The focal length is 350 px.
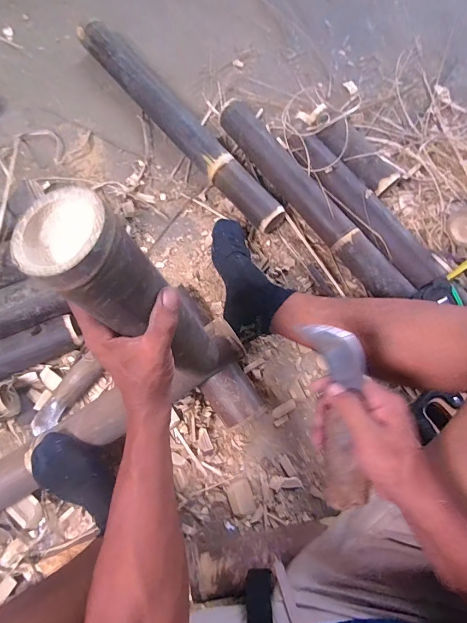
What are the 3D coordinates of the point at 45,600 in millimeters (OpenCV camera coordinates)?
(-200, 307, 337)

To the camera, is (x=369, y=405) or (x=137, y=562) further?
(x=369, y=405)

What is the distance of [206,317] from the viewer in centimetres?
68.0

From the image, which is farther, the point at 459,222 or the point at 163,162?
the point at 163,162

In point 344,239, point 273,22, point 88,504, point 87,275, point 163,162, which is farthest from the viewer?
point 273,22

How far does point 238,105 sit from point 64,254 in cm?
62.3

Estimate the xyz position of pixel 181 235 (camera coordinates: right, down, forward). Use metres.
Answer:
(-0.108, -0.154, 0.718)

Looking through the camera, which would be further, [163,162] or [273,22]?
[273,22]

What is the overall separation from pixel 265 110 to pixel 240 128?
13.5 centimetres

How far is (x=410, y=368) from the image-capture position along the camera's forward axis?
42.6cm

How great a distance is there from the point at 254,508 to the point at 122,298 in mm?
493

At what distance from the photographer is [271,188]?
0.736 m

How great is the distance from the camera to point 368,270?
26.08 inches

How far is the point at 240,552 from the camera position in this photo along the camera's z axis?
515 millimetres

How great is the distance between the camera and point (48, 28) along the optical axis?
84.3cm

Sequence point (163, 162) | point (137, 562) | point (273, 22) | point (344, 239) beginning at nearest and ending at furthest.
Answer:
point (137, 562) < point (344, 239) < point (163, 162) < point (273, 22)

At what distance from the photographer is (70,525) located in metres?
0.554

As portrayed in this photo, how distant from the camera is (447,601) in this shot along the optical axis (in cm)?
32.0

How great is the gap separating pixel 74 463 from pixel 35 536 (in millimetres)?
181

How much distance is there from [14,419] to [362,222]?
2.420 ft

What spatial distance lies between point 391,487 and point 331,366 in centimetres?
11.8

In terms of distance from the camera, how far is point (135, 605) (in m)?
0.260

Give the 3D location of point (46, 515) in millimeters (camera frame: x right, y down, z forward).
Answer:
(-320, 348, 552)
